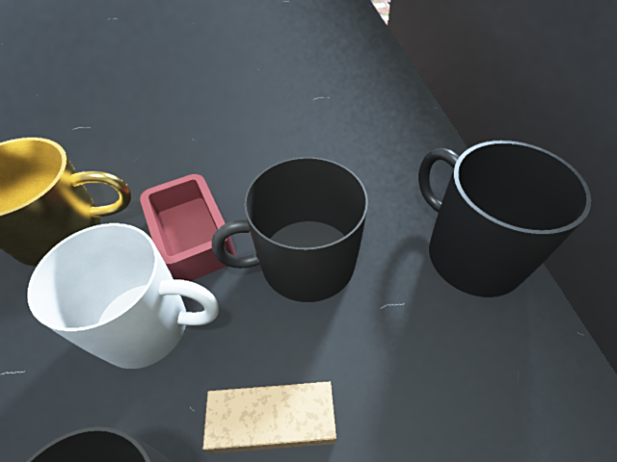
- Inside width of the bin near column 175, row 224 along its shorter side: 47 millimetres
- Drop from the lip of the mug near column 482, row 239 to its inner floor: 94 millimetres
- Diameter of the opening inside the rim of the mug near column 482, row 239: 87 millimetres
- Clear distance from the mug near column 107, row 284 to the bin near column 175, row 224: 6 millimetres
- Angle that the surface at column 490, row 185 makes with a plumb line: 2°
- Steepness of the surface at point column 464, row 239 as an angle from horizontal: 88°
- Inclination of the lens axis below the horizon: 53°
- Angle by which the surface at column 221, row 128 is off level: 0°
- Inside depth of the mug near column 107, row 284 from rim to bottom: 80 millimetres
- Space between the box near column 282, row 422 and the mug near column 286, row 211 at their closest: 71 millimetres
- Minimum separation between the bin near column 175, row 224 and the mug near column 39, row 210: 9 millimetres
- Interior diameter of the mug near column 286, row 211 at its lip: 89 millimetres
